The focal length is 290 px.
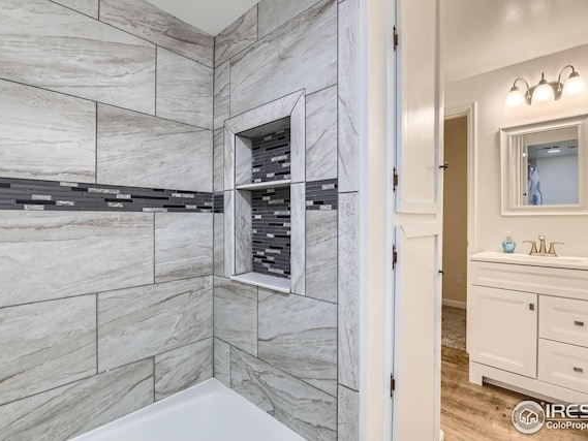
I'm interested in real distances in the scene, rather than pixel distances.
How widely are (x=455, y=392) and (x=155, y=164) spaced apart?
262 cm

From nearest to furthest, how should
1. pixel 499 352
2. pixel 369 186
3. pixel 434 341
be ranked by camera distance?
pixel 369 186
pixel 434 341
pixel 499 352

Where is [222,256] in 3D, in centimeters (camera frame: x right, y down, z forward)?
(-42, 22, 179)

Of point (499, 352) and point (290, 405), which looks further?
point (499, 352)

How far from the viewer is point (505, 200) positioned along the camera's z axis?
251 centimetres

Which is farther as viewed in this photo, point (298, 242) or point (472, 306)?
point (472, 306)

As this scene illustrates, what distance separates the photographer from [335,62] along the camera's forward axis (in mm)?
1180

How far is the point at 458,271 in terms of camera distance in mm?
4215

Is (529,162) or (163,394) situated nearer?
(163,394)

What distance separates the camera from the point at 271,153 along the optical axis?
5.61 feet

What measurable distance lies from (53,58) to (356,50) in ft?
4.22

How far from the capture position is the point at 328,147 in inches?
47.4

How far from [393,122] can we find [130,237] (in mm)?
1359

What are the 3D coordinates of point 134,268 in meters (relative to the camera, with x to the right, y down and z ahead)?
(-0.81, 0.24, 1.54)

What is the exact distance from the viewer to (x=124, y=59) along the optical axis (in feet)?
4.92

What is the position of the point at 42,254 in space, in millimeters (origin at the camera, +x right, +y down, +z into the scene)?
(-1056, 145, 1294)

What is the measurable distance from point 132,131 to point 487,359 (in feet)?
9.44

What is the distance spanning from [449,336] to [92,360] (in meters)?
3.25

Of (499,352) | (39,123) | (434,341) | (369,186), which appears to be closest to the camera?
(369,186)

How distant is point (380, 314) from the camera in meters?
1.14

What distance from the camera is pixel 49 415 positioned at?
1.30 meters

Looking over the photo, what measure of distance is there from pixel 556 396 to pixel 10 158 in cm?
336

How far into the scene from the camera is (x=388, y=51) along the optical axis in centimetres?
116
